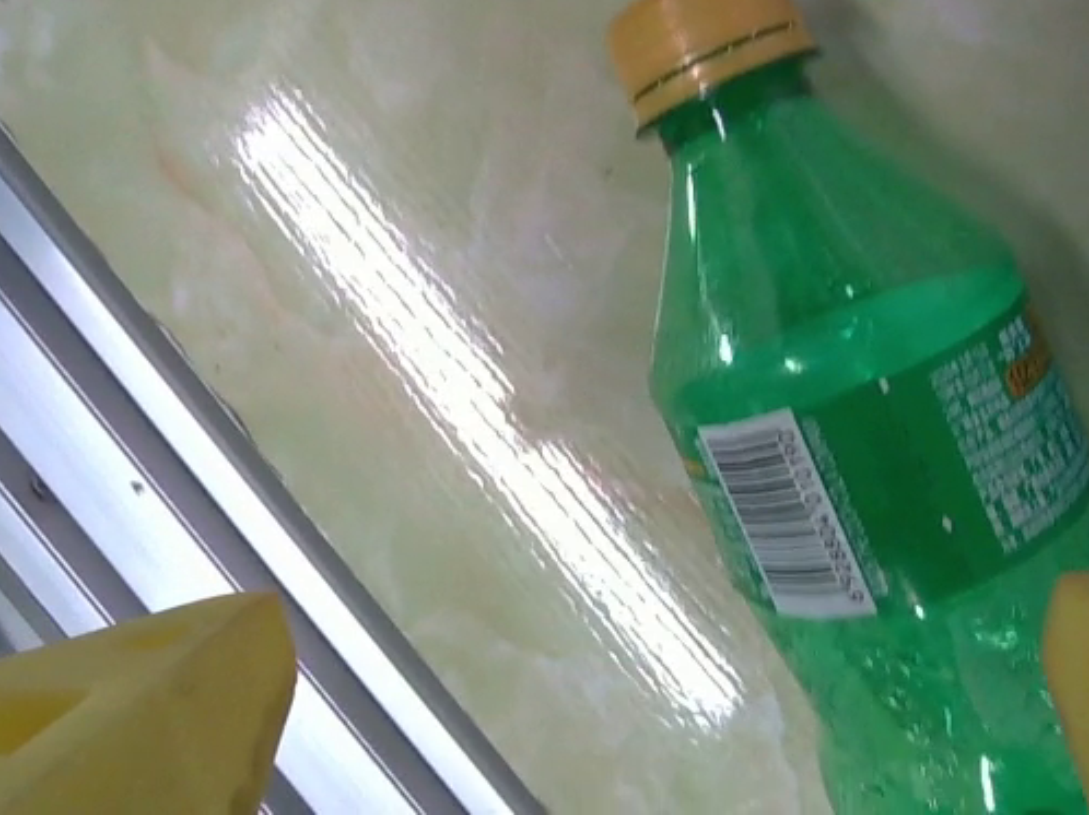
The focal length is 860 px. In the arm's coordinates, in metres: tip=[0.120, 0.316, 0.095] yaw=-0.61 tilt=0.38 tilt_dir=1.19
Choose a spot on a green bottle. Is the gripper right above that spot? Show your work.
Green bottle: pixel (864, 488)
Spot straight below the gripper: (687, 516)
Error right in the image ≈ 0.025 m
Error up in the image ≈ 0.009 m
Image right, in the arm's axes = (cos(yaw), sin(yaw)) = (cos(-0.61), sin(-0.61)) = (0.820, -0.573)
Image up, in the arm's axes = (-sin(yaw), cos(yaw)) = (0.573, 0.820)
Move = error right * image right + error up * image up = 0.025 * (0.820, -0.573) + 0.009 * (0.573, 0.820) = (0.026, -0.007) m
Target = tip + move = (0.120, 0.316) + (0.026, -0.007) = (0.146, 0.309) m
Distance to move = sqrt(0.026^2 + (-0.007)^2) = 0.027 m
Lined up (within 0.02 m)? 0.027 >= 0.02, so no
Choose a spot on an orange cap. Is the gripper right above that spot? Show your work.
Orange cap: pixel (703, 29)
Spot straight below the gripper: (687, 516)
Error right in the image ≈ 0.004 m
Error up in the image ≈ 0.073 m
Image right, in the arm's axes = (cos(yaw), sin(yaw)) = (cos(-0.61), sin(-0.61)) = (0.820, -0.573)
Image up, in the arm's axes = (-sin(yaw), cos(yaw)) = (0.573, 0.820)
Move = error right * image right + error up * image up = 0.004 * (0.820, -0.573) + 0.073 * (0.573, 0.820) = (0.045, 0.058) m
Target = tip + move = (0.120, 0.316) + (0.045, 0.058) = (0.165, 0.374) m
Distance to move = sqrt(0.045^2 + 0.058^2) = 0.073 m
Lined up (within 0.02 m)? 0.073 >= 0.02, so no
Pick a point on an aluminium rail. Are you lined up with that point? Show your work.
Aluminium rail: pixel (167, 400)
Spot straight below the gripper: (687, 516)
Error right in the image ≈ -0.115 m
Error up in the image ≈ 0.010 m
Image right, in the arm's axes = (cos(yaw), sin(yaw)) = (cos(-0.61), sin(-0.61)) = (0.820, -0.573)
Image up, in the arm's axes = (-sin(yaw), cos(yaw)) = (0.573, 0.820)
Move = error right * image right + error up * image up = -0.115 * (0.820, -0.573) + 0.010 * (0.573, 0.820) = (-0.089, 0.074) m
Target = tip + move = (0.120, 0.316) + (-0.089, 0.074) = (0.031, 0.390) m
Distance to move = sqrt((-0.089)^2 + 0.074^2) = 0.116 m
Lined up (within 0.02 m)? 0.116 >= 0.02, so no
